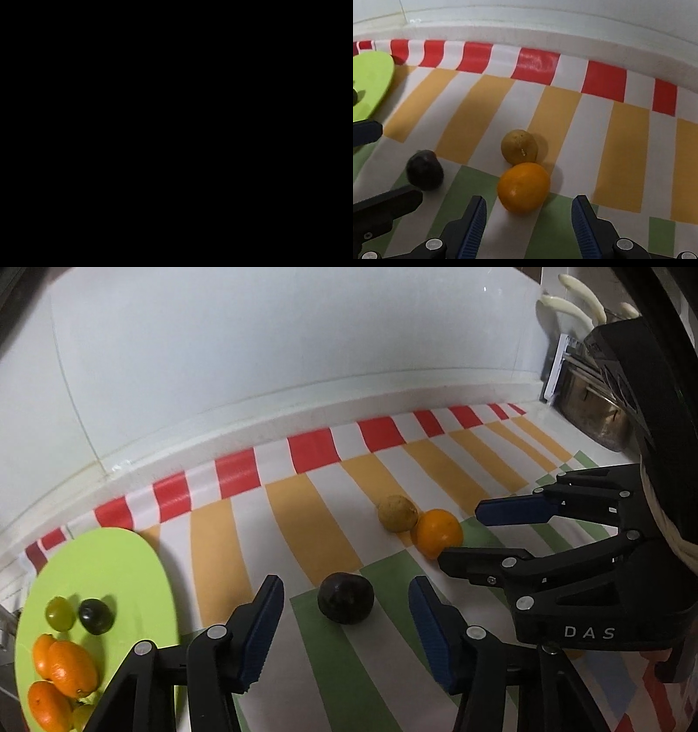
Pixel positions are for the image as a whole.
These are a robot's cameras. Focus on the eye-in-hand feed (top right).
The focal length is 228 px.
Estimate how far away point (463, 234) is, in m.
0.084
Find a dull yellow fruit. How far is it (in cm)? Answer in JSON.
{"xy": [519, 146], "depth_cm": 15.3}
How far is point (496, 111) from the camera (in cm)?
20.4
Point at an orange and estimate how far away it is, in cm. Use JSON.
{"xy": [524, 187], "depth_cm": 13.3}
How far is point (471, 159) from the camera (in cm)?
17.4
